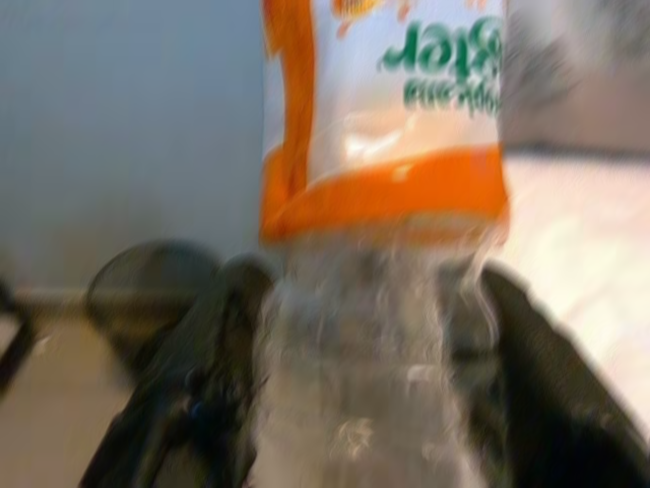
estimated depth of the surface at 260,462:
7.7 cm
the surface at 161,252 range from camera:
78.7 cm
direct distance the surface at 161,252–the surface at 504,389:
79.6 cm
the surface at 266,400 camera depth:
7.8 cm
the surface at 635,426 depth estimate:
5.6 cm
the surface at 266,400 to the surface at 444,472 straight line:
3.4 cm
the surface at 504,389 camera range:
7.0 cm
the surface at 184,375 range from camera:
6.1 cm
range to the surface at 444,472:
7.1 cm
